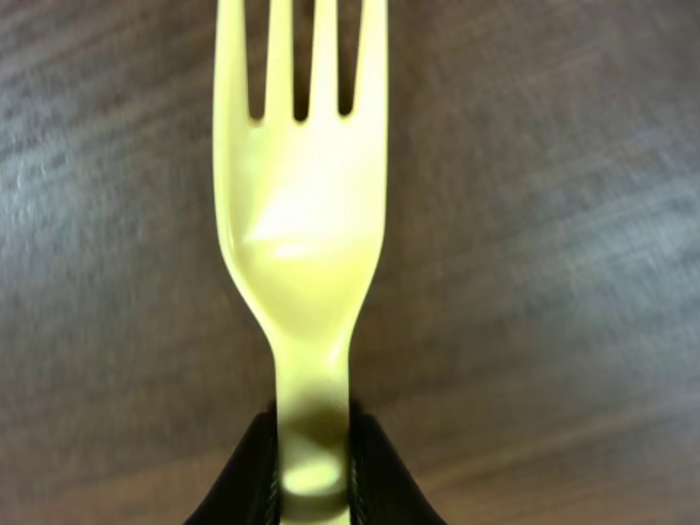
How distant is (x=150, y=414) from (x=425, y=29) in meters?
0.087

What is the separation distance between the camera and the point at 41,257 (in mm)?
80

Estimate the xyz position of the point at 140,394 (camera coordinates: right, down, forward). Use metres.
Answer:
(-0.042, 0.027, 0.093)

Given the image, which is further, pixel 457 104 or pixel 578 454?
pixel 578 454

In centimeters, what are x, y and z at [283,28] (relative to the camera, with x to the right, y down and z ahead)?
(-0.9, -3.3, 6.6)

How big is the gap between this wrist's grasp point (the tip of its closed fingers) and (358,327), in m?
0.024

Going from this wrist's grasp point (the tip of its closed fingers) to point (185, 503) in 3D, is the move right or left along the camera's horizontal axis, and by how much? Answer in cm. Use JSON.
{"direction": "left", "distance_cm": 3.2}

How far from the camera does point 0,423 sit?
9.5 cm

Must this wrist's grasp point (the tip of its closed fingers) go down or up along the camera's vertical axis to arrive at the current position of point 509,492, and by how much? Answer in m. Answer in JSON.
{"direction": "down", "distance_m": 0.018}

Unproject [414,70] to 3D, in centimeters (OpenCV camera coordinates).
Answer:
(1.0, -2.9, 7.1)

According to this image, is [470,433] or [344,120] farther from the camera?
[470,433]

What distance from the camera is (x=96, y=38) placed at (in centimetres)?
6.6

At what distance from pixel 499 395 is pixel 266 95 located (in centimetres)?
7.3

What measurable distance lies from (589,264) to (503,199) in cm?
2.1

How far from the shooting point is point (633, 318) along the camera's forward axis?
91mm

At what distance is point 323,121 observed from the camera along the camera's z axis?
7.0 cm

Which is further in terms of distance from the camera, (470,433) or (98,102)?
(470,433)

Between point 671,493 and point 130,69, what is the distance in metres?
0.141

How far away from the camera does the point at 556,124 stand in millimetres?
75

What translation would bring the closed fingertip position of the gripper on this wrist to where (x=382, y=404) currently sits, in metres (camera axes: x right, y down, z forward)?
(0.012, -0.006, 0.002)

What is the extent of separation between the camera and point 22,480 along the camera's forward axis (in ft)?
0.333

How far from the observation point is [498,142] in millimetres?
76

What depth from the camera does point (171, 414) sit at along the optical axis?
0.314 feet

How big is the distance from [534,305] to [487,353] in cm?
1.3

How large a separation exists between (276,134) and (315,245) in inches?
0.71
